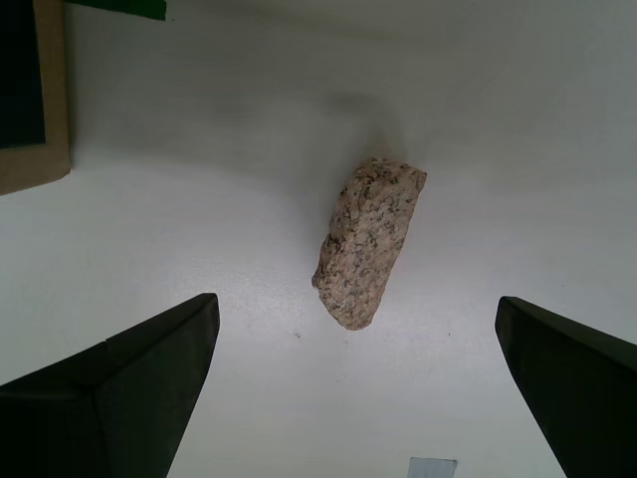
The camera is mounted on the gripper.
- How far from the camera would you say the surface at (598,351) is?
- 72 mm
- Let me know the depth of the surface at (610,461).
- 69 mm
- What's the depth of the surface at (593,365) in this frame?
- 72 mm
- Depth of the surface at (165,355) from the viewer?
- 77 mm
